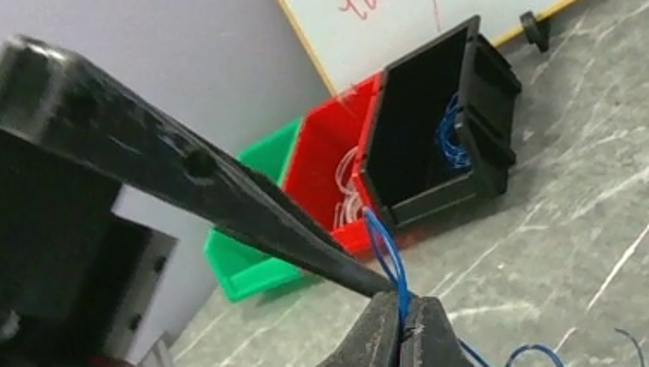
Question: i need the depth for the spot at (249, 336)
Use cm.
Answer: About 82.0 cm.

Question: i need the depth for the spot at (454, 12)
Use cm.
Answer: About 75.2 cm.

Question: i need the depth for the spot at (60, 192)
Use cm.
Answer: About 19.9 cm.

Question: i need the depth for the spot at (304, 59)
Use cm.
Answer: About 93.6 cm.

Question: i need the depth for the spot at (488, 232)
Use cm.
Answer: About 61.8 cm.

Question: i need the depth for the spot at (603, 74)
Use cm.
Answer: About 62.3 cm.

